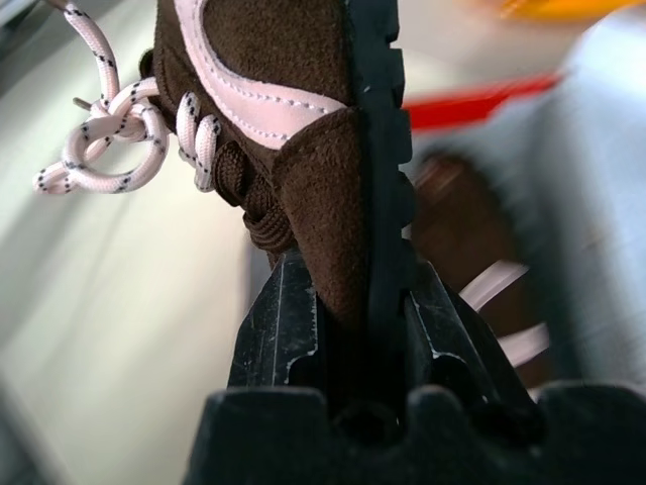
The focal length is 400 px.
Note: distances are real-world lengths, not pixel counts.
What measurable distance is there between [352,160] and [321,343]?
0.030 m

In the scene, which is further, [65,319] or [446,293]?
[65,319]

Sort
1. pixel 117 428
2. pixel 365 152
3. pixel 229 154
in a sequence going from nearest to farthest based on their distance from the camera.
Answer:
pixel 365 152
pixel 229 154
pixel 117 428

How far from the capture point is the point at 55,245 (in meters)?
0.311

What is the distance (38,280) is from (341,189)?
12.66 inches

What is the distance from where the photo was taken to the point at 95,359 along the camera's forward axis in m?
0.258

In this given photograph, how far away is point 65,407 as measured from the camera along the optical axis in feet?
0.821

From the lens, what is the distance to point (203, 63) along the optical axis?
0.087 meters

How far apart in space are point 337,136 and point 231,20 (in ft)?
0.114

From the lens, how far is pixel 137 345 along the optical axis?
252 millimetres

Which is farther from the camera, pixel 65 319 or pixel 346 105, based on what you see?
pixel 65 319

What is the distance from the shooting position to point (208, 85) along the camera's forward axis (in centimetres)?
8.9

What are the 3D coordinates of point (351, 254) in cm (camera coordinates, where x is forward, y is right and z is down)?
(6.7, 0.6, 0.2)

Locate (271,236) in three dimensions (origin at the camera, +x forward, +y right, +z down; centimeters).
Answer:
(10.4, -1.2, -0.1)

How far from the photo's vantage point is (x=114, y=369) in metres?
0.251

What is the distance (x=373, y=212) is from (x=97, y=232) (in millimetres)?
294

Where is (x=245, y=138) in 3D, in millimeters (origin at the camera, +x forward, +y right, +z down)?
(86, -16, -22)

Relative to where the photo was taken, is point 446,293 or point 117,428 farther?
point 117,428

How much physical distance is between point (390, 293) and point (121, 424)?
0.764 ft

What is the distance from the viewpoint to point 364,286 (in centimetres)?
6.8

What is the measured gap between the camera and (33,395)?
261 mm

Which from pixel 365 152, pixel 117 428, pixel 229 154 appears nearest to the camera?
pixel 365 152

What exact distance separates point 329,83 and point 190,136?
0.053m
